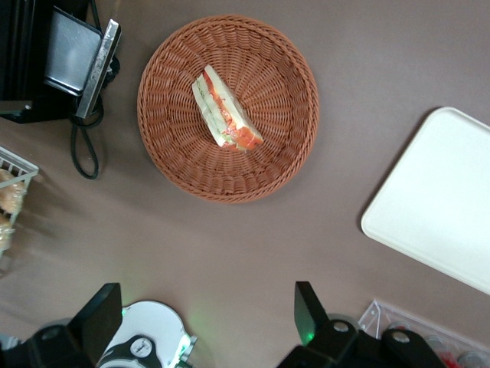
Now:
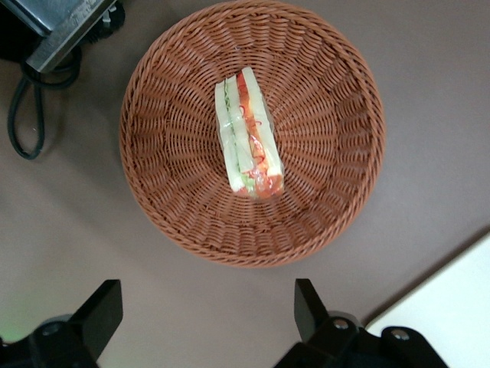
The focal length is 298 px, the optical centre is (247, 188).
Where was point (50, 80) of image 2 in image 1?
[89, 122]
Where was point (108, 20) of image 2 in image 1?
[110, 69]
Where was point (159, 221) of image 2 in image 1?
[187, 188]
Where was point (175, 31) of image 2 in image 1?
[153, 60]
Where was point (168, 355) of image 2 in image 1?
[229, 284]
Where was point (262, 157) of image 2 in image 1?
[230, 120]
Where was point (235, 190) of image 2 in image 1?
[221, 145]
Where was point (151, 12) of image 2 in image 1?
[134, 52]
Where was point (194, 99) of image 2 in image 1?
[182, 99]
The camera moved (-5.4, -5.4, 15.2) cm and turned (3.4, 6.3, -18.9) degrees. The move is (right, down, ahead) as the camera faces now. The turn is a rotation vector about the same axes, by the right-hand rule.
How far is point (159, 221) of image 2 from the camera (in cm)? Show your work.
Same point in image 1: (187, 188)
Lens distortion: small
With the camera's turn undone = (187, 188) rotated by (-3.4, -6.3, 18.9) degrees = (153, 180)
Shift in y = 180 - 221 = -41 px
Pixels from centre = 180 - 188 = -8 px
Depth = (focal length * move down - pixels from centre * move ahead) / shift = (298 * (-5.4) - (-8) * 15.2) / (-41) = (-1609.2 - (-121.6)) / (-41) = -1487.6 / (-41) = 36.3 cm
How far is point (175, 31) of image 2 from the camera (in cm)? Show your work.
Same point in image 1: (153, 60)
Lens distortion: small
With the camera's turn undone = (153, 60) rotated by (-3.4, -6.3, 18.9) degrees = (164, 48)
Shift in y = 48 - 31 = 17 px
Pixels from centre = 48 - 188 = -140 px
Depth = (focal length * move down - pixels from centre * move ahead) / shift = (298 * (-5.4) - (-140) * 15.2) / 17 = (-1609.2 - (-2128)) / 17 = 518.8 / 17 = 30.5 cm
